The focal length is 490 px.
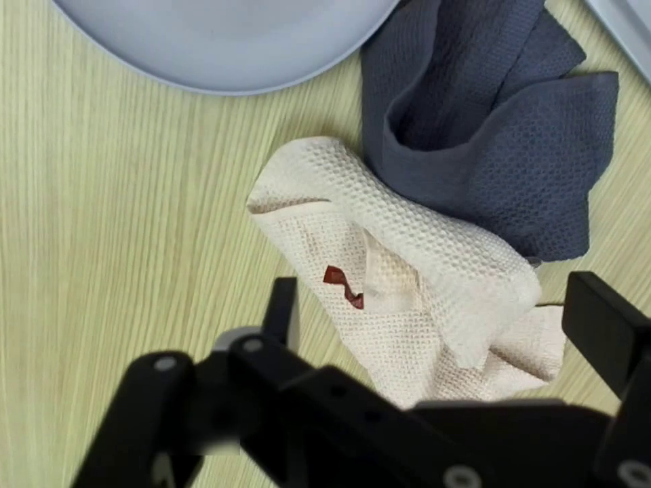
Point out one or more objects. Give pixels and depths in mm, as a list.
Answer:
- crumpled cream cloth (321,169): 316 mm
- small red tag (339,278): 367 mm

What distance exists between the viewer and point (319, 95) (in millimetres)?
339

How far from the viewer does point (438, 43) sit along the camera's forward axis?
307 millimetres

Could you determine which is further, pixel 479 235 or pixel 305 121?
pixel 305 121

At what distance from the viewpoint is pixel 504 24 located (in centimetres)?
28.6

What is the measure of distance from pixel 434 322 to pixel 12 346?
390mm

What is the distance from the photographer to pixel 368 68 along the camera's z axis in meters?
0.312

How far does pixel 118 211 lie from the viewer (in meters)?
0.395

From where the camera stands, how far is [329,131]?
0.350 metres

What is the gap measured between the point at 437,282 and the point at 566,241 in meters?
0.102

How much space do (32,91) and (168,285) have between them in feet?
0.576

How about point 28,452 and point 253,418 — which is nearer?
point 253,418

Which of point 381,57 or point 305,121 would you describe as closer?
point 381,57

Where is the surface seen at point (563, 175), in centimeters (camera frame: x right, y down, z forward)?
(15.1, -4.4, 31.0)

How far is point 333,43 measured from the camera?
31.3 centimetres

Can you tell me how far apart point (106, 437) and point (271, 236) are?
0.981 ft

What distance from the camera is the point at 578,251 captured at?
342 mm

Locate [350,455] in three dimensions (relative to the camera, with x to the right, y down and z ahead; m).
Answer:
(0.004, 0.035, 0.082)
